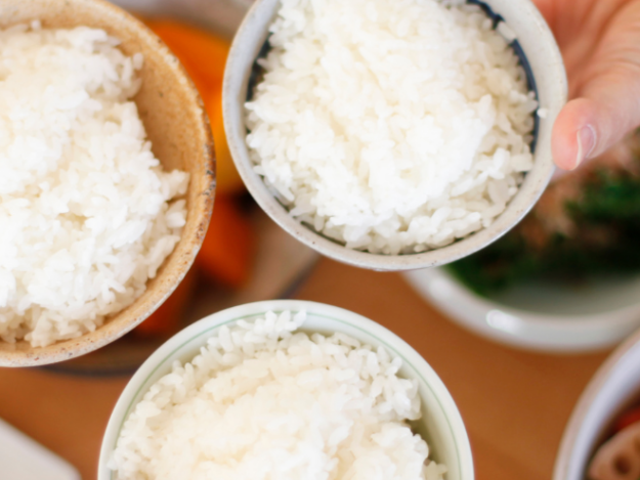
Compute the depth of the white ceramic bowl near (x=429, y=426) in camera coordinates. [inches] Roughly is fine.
14 inches
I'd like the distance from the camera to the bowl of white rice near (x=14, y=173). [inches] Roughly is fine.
14 inches
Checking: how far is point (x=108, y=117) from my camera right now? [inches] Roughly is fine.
15 inches
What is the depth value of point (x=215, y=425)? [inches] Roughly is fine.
13 inches
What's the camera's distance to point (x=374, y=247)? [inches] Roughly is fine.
14 inches
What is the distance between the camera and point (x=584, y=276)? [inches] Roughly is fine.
19 inches
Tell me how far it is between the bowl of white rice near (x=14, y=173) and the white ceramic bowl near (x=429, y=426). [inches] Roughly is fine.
6 inches
